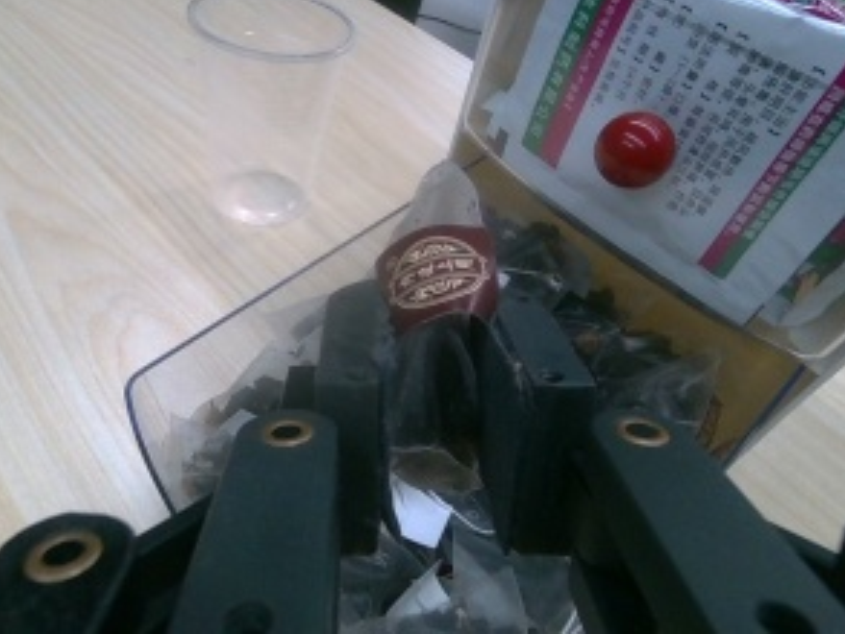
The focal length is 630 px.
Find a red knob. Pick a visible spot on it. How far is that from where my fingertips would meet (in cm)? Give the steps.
Where the fingertips would meet: pixel (417, 324), depth ≈ 11.2 cm
Red knob: pixel (635, 148), depth ≈ 13.9 cm
Ahead = object depth − fingertip depth = 13.9 − 11.2 = 2.7 cm
Right of the fingertips ≈ 5.1 cm
Down from the fingertips ≈ -3.8 cm
Total distance = √(ahead² + right² + down²) = √(2.7² + 5.1² + (-3.8)²) = 6.9 cm
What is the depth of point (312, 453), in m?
0.067
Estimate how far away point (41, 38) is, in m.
0.401
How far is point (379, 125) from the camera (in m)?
0.398
